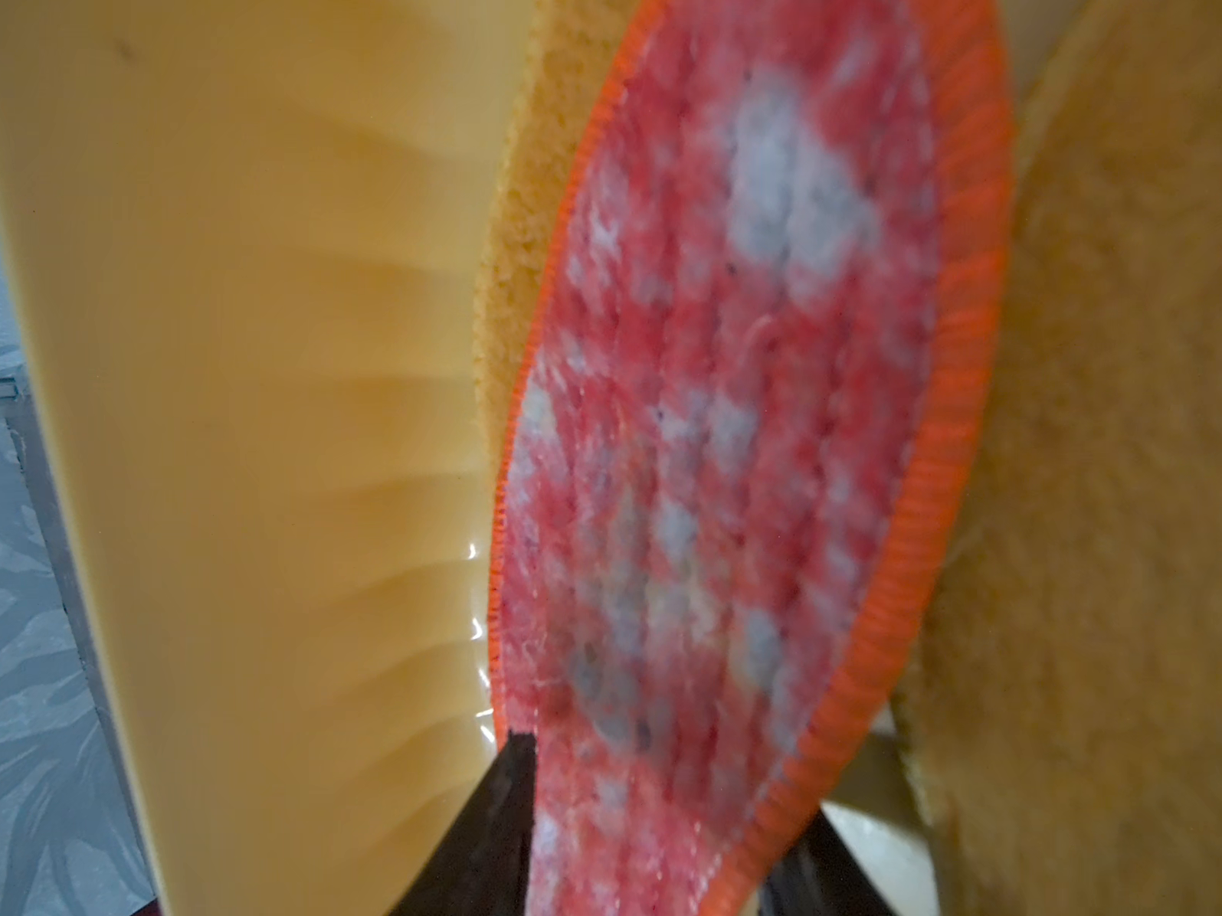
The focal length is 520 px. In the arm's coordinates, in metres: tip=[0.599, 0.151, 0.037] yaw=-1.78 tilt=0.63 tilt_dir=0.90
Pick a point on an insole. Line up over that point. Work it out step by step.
Insole: pixel (756, 457)
Where the gripper would land: (637, 757)
Error right in the picture ≈ 0.022 m
Error up in the picture ≈ 0.056 m
Picture right, in the arm's axes = (cos(yaw), sin(yaw)) = (cos(-1.78), sin(-1.78)) = (-0.208, -0.978)
Picture up, in the arm's axes = (-sin(yaw), cos(yaw)) = (0.978, -0.208)
Move = error right × picture right + error up × picture up = 0.022 × (-0.208, -0.978) + 0.056 × (0.978, -0.208) = (0.050, -0.033) m
Target = tip + move = (0.599, 0.151) + (0.050, -0.033) = (0.649, 0.118) m
Length of the move = √(0.050² + (-0.033)²) = 0.060 m
Lined up before the move (within 0.02 m)? 0.060 ≥ 0.02, so no
